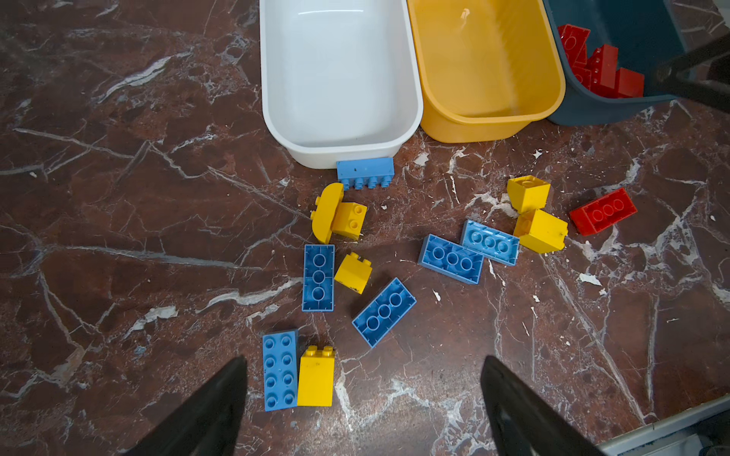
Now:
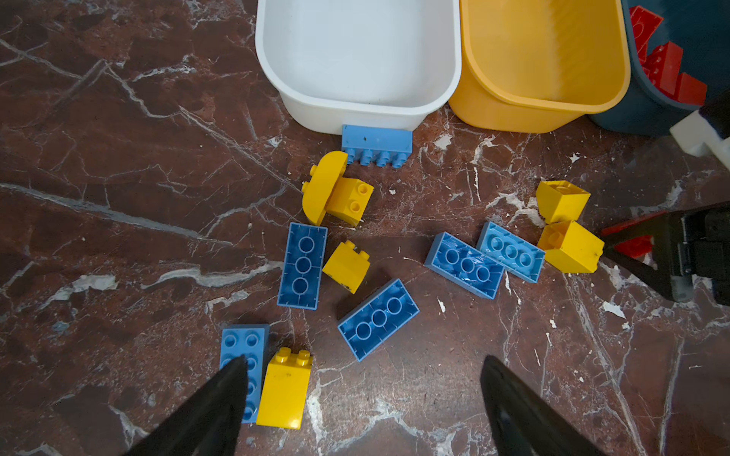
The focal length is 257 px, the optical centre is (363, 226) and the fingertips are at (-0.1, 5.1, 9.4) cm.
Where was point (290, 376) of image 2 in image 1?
[319, 365]
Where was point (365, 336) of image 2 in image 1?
[374, 327]
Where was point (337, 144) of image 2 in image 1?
[334, 176]
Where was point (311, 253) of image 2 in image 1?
[324, 266]
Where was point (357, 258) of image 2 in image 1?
[361, 265]
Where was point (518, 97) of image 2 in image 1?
[472, 119]
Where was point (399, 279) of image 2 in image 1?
[397, 278]
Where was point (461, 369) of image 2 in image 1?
[460, 347]
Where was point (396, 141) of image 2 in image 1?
[380, 167]
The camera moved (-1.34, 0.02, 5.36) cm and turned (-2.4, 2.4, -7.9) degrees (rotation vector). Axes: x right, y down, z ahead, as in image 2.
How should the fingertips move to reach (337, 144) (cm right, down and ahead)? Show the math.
In image 1: (334, 176)
Lens distortion: small, but non-square pixels can throw off triangulation
Depth by eye: about 25.7 cm
Right of the camera: about -2.6 cm
Down from the camera: about -7.7 cm
From the fingertips = (right, down, depth) - fingertips = (-2.6, -7.7, 25.7) - (-0.1, 5.1, 9.4) = (-2.5, -12.8, 16.3) cm
If I closed now, would that point be between the fingertips? no
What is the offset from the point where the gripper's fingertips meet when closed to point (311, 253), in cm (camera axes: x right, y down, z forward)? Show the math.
In image 1: (324, 266)
Lens distortion: small
With the camera's turn undone = (324, 266) rotated by (2.4, -2.4, 7.9) degrees = (309, 249)
Disparity in y = 249 - 253 = -4 px, too small to triangulate
Depth by eye: about 22.1 cm
Right of the camera = (x - centre x) * depth / focal length = (311 - 363) * 22.1 / 257 = -4.5 cm
Down from the camera = (y - centre y) * depth / focal length = (253 - 226) * 22.1 / 257 = 2.3 cm
From the fingertips = (right, down, depth) - fingertips = (-4.5, 2.3, 22.1) - (-0.1, 5.1, 9.4) = (-4.4, -2.8, 12.7) cm
If I closed now, would that point be between the fingertips? no
